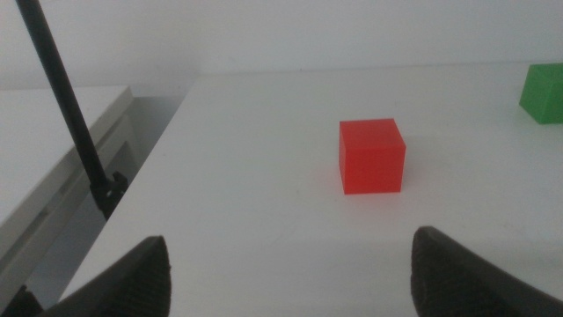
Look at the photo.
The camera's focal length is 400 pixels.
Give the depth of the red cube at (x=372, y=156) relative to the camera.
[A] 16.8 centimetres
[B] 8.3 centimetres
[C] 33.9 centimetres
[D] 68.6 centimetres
[C] 33.9 centimetres
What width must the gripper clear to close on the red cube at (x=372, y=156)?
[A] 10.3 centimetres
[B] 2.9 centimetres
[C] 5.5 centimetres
[C] 5.5 centimetres
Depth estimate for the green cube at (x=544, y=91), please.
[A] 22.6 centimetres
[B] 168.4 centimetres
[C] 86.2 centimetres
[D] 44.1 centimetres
[D] 44.1 centimetres
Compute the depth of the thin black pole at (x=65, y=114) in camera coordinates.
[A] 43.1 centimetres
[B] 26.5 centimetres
[A] 43.1 centimetres
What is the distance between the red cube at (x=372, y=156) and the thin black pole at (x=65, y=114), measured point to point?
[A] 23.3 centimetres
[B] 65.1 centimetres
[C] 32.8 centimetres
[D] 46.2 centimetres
[C] 32.8 centimetres
